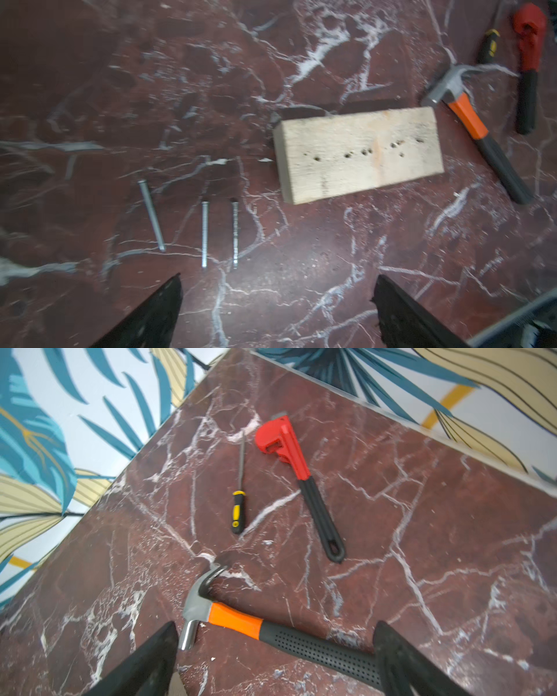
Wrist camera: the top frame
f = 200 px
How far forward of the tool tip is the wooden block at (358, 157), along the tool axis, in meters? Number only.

0.136

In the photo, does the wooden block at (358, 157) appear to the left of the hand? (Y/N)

N

